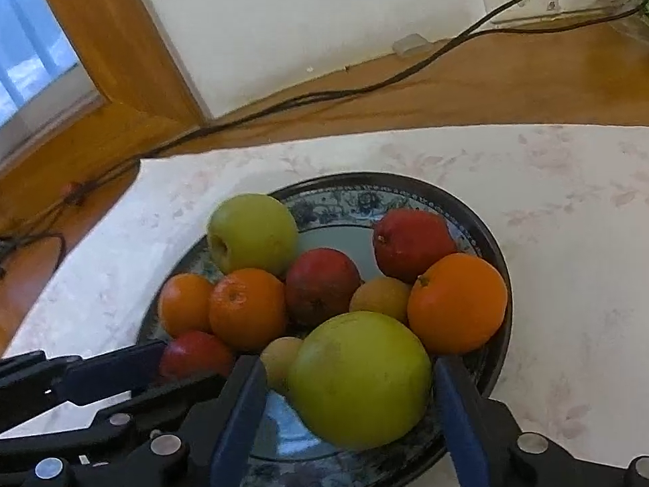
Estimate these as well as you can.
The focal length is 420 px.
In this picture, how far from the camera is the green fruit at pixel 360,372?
approx. 11.2 centimetres

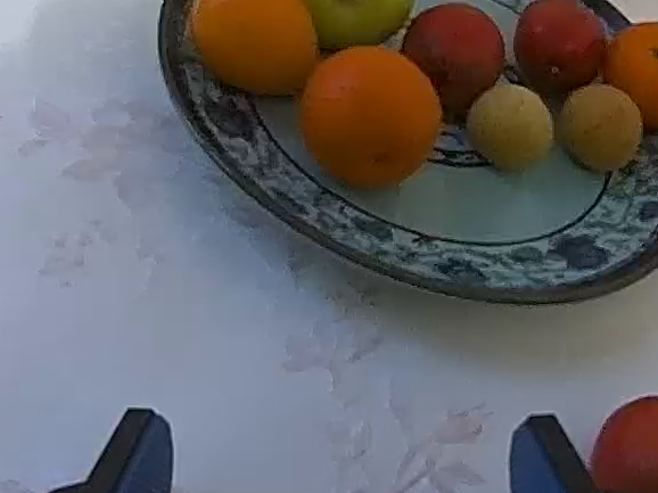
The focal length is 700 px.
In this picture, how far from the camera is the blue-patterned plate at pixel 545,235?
approx. 18.9 centimetres

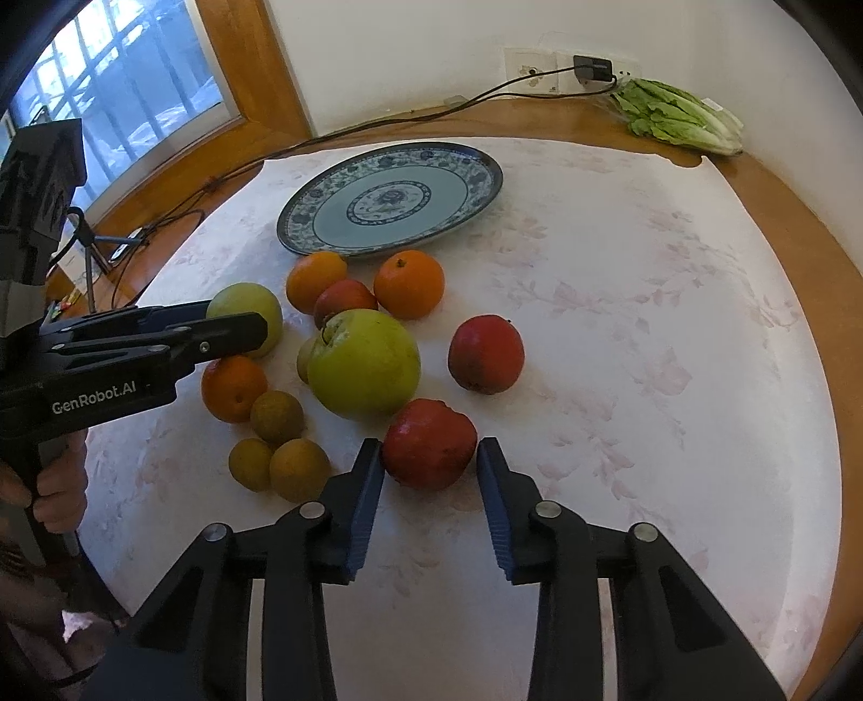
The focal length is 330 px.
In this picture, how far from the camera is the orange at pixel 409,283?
approx. 15.5 centimetres

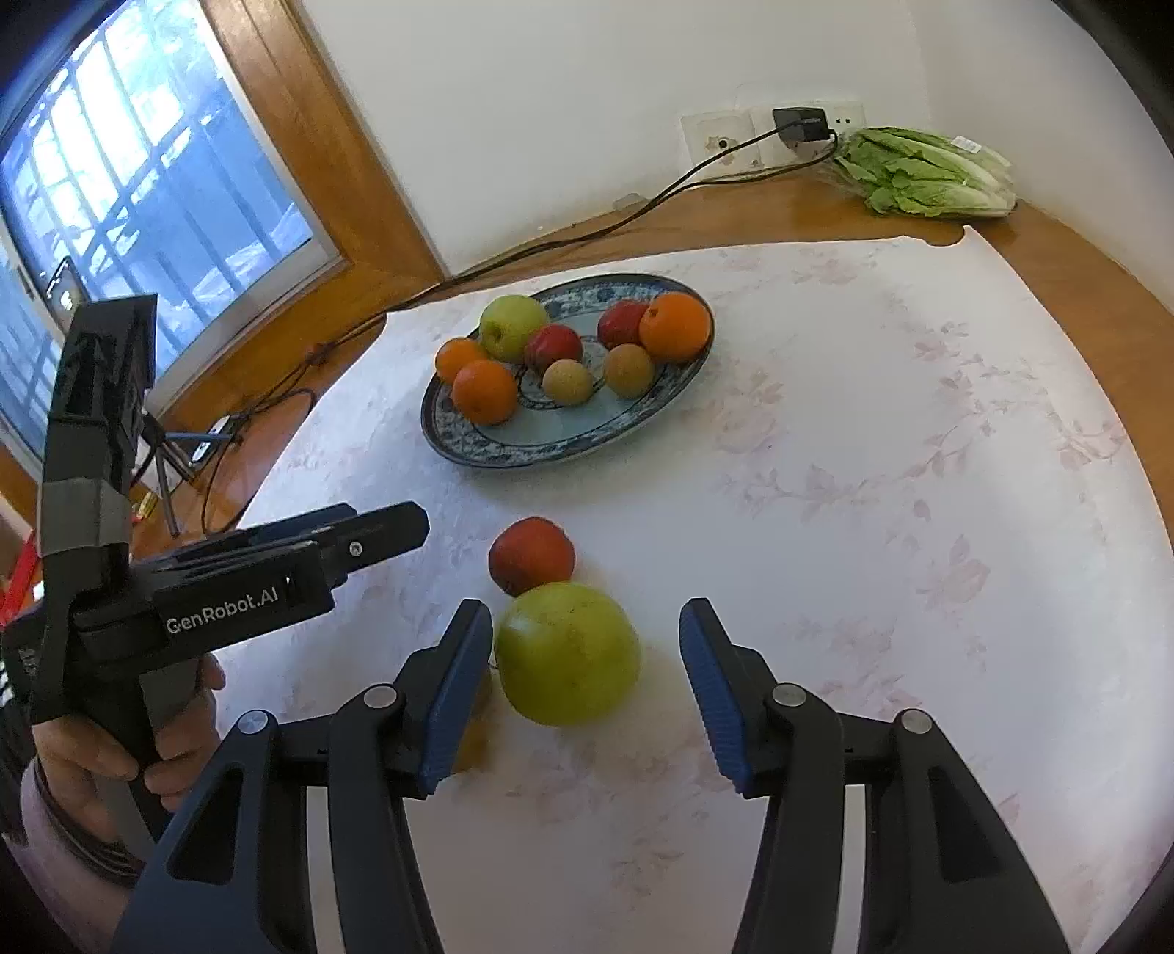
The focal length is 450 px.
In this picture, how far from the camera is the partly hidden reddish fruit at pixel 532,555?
approx. 16.0 centimetres

